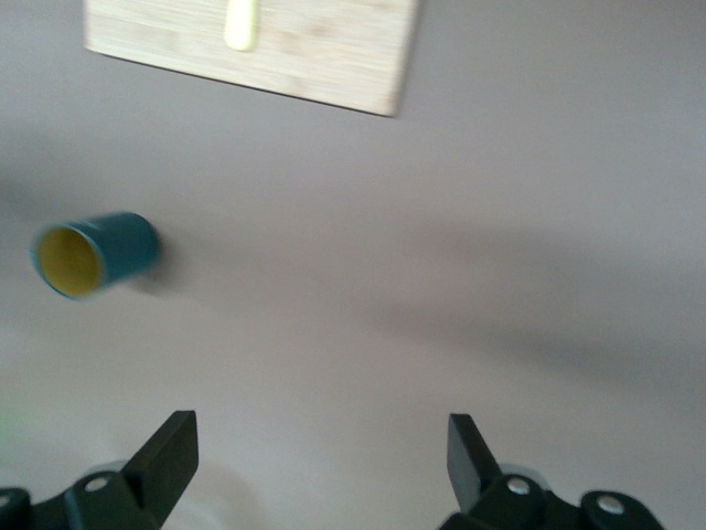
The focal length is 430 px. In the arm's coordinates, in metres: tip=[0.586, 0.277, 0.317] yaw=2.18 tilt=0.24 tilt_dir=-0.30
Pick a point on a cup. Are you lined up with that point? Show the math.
Cup: at (79, 256)
Going straight down, the gripper lands at: (398, 246)
Offset right in the image ≈ -0.350 m
Offset up in the image ≈ -0.008 m
Image right, in the arm's axes = (cos(yaw), sin(yaw)) = (cos(2.18), sin(2.18)) = (-0.572, 0.820)
Image up, in the arm's axes = (-sin(yaw), cos(yaw)) = (-0.820, -0.572)
Move = offset right × image right + offset up × image up = -0.350 × (-0.572, 0.820) + (-0.008) × (-0.820, -0.572) = (0.207, -0.282) m
New position = tip + move = (0.586, 0.277) + (0.207, -0.282) = (0.793, -0.005) m
Distance to move = √(0.207² + (-0.282)²) = 0.350 m
Lined up (within 0.02 m)? 0.350 ≥ 0.02, so no
